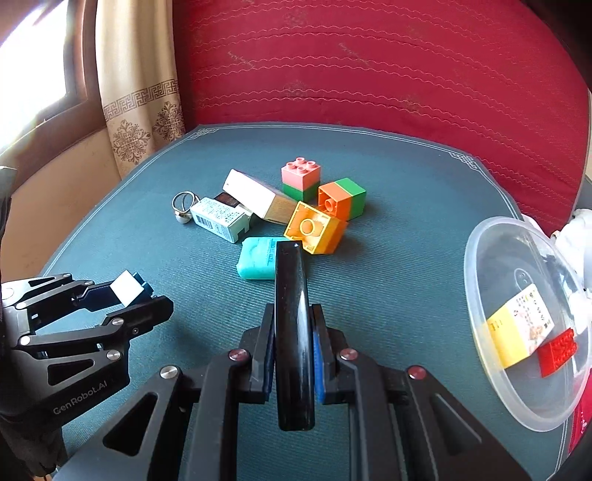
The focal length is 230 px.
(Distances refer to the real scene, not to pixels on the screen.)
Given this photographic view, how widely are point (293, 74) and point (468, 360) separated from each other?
0.68 metres

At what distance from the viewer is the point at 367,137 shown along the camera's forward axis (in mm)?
445

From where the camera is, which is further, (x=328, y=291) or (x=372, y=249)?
(x=372, y=249)

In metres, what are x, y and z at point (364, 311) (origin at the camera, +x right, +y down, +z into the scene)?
(0.055, 0.044, 0.161)

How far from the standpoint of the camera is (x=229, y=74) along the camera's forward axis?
50.8cm

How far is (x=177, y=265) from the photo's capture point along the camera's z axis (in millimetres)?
205

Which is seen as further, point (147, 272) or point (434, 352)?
point (147, 272)

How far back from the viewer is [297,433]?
0.10 meters

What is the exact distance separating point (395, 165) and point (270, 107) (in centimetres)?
42.3

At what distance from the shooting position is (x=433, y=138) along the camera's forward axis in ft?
1.57

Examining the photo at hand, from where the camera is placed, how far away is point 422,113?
0.45 metres

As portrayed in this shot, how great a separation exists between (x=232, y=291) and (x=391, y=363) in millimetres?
134

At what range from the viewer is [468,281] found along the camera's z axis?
5.06 inches

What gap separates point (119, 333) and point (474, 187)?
18.91 inches

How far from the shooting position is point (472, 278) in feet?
0.42

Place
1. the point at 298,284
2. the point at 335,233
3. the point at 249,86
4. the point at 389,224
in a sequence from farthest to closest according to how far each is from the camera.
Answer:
the point at 249,86 → the point at 389,224 → the point at 335,233 → the point at 298,284

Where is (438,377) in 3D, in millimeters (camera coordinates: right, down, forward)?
(101, 86, 116)
